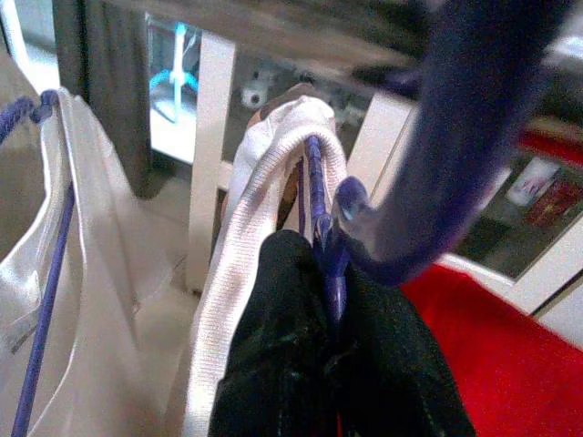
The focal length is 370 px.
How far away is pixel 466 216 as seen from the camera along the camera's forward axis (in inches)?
2.11

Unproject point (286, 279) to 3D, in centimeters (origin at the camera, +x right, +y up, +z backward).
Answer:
(-0.1, -1.3, -7.0)

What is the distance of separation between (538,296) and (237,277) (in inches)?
27.81

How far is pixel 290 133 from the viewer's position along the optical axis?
0.452ft

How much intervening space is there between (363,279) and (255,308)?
0.021 m

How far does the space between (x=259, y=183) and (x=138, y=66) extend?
0.992m

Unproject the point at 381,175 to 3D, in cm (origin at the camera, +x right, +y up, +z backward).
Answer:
(14.8, 6.0, -61.0)

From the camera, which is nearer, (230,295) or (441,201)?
(441,201)

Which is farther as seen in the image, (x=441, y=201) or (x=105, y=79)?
(x=105, y=79)

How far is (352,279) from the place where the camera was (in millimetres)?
70

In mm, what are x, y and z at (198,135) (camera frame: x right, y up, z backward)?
(-167, 138, -669)

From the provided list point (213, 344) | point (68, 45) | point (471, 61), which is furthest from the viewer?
point (68, 45)

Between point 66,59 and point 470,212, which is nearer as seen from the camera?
point 470,212

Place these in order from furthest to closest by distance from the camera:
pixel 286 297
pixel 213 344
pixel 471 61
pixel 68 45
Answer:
1. pixel 68 45
2. pixel 213 344
3. pixel 286 297
4. pixel 471 61

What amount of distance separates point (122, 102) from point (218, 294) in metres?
1.011

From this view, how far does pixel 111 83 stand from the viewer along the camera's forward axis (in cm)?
95.7

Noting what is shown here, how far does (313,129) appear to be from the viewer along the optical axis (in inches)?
5.38

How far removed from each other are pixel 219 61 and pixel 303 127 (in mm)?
504

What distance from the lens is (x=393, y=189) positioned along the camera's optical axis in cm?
6.2

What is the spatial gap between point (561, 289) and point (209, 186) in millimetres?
664

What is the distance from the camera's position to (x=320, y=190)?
0.122 meters

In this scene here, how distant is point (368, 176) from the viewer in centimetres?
61.6

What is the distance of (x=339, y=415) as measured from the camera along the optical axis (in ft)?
0.201
